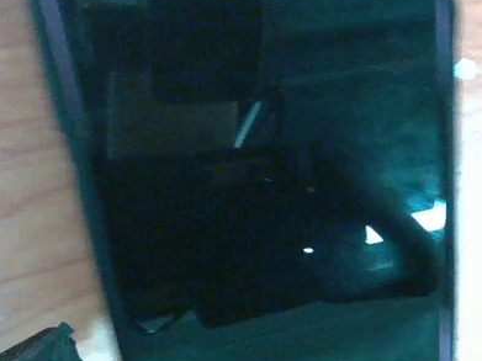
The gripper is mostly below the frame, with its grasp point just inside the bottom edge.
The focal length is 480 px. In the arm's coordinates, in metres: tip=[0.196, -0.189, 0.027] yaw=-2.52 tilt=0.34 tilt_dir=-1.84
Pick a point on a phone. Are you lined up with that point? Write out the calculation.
Phone: at (247, 38)
Where the gripper would land: (278, 318)
Offset right in the picture ≈ -0.006 m
Offset up in the picture ≈ 0.062 m
Picture right, in the arm's axes = (cos(yaw), sin(yaw)) = (cos(-2.52), sin(-2.52)) = (-0.813, -0.582)
Picture up, in the arm's axes = (-sin(yaw), cos(yaw)) = (0.582, -0.813)
Move = offset right × picture right + offset up × picture up = -0.006 × (-0.813, -0.582) + 0.062 × (0.582, -0.813) = (0.041, -0.047) m
Target = tip + move = (0.196, -0.189) + (0.041, -0.047) = (0.237, -0.236) m
Distance to move = √(0.041² + (-0.047)²) = 0.062 m
Lined up (within 0.02 m)? 0.062 ≥ 0.02, so no
